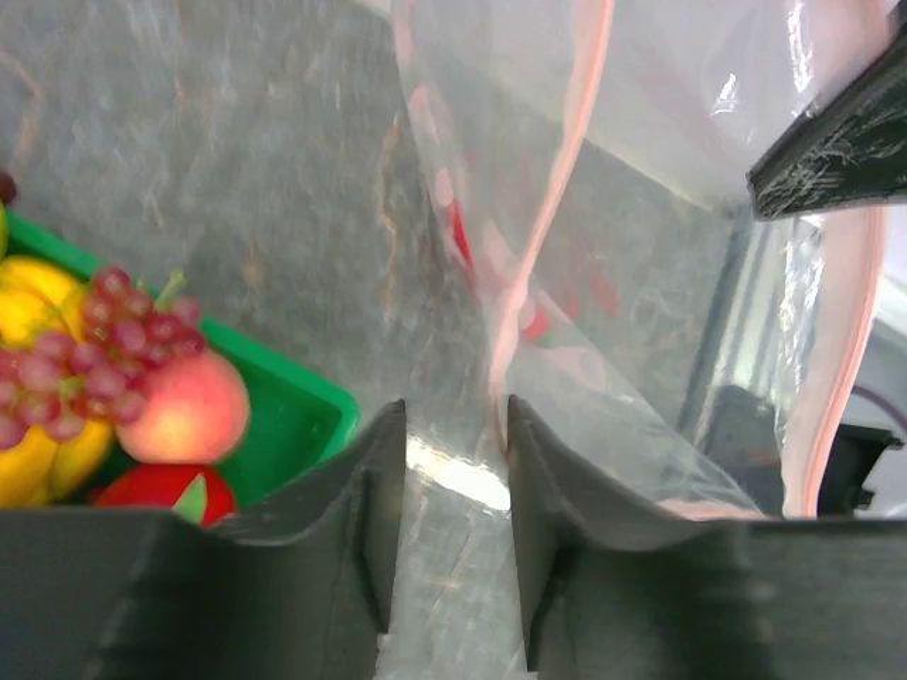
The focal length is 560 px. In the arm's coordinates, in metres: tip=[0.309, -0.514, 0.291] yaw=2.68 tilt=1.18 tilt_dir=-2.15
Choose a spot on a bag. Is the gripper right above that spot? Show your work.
Bag: pixel (685, 336)
Spot straight below the gripper: (363, 470)
Gap right in the picture ≈ 0.286 m
Gap up in the picture ≈ 0.122 m
Picture right, in the arm's axes = (cos(yaw), sin(yaw)) = (cos(2.68), sin(2.68)) = (-0.895, 0.445)
Picture up, in the arm's axes = (-sin(yaw), cos(yaw)) = (-0.445, -0.895)
Move = gap right × picture right + gap up × picture up = 0.286 × (-0.895, 0.445) + 0.122 × (-0.445, -0.895) = (-0.310, 0.018) m
Goal = tip + move = (0.309, -0.514) + (-0.310, 0.018) = (-0.001, -0.496) m
Distance to move = √((-0.310)² + 0.018²) = 0.311 m
Lined up (within 0.02 m)? 0.311 ≥ 0.02, so no
